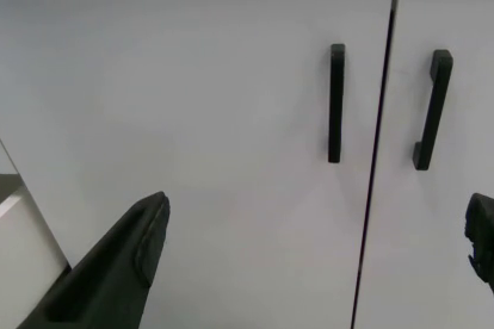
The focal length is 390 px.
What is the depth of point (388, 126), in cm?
38.6
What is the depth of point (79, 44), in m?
0.344
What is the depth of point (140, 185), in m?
0.444
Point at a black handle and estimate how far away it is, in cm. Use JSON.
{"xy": [442, 66], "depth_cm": 32.5}
